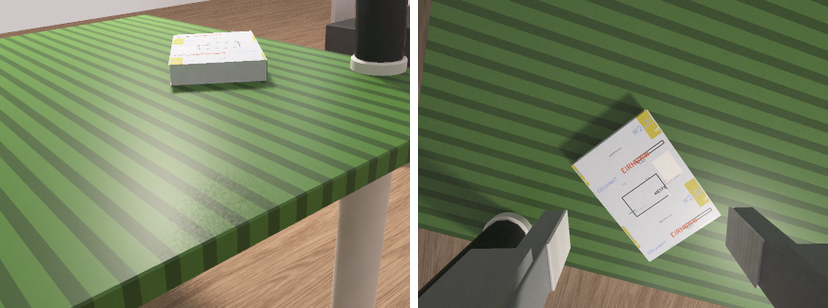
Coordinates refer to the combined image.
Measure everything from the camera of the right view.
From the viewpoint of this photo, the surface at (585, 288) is 49 in away.
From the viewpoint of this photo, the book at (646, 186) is 15 in away.
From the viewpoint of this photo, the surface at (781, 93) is 15 in away.
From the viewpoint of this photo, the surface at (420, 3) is 37 in away.
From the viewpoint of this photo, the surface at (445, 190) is 17 in away.
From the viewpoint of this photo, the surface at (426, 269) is 47 in away.
